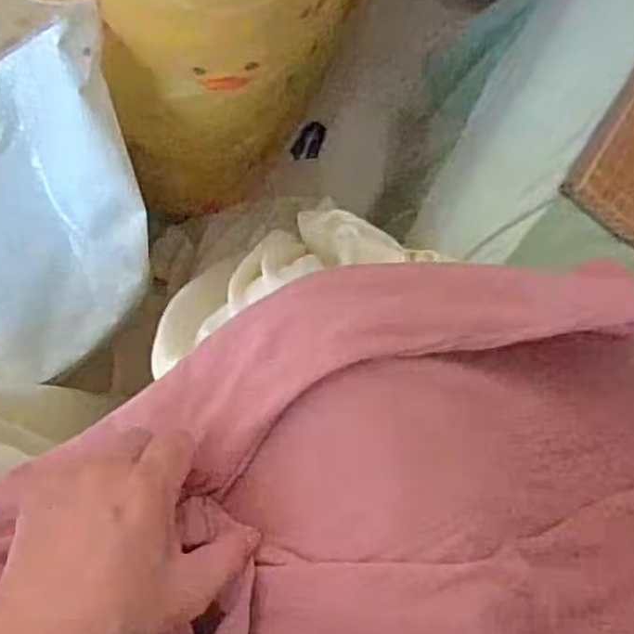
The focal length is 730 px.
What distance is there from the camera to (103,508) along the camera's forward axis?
29.2cm

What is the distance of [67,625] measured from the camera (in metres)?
0.28

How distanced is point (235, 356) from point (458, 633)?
0.18 metres

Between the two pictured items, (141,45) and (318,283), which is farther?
(141,45)

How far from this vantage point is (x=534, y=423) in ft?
1.54

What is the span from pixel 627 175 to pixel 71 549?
48.2 centimetres

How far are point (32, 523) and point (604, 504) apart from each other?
0.36m

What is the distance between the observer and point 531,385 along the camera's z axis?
1.560 ft

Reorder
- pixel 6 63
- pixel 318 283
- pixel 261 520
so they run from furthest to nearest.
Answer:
pixel 6 63 → pixel 318 283 → pixel 261 520

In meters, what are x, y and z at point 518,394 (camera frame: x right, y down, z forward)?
(0.118, 0.049, 0.466)

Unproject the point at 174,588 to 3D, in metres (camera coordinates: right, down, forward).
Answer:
(-0.063, 0.121, 0.311)

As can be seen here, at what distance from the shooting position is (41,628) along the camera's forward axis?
0.905ft

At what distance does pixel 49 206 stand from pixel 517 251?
0.40 m

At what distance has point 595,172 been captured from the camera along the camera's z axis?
1.926 feet

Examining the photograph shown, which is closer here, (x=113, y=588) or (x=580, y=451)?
(x=113, y=588)

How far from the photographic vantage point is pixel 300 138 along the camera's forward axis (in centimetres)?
100.7

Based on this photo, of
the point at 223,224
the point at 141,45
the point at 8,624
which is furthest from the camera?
the point at 223,224

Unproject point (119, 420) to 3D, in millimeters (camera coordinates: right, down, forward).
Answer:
(-112, 58, 401)

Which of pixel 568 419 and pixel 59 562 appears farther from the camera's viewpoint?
pixel 568 419

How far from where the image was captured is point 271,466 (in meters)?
0.36

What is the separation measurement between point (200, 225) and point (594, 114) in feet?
1.49

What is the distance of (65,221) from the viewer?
0.66 m

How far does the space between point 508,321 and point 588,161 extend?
0.20 m
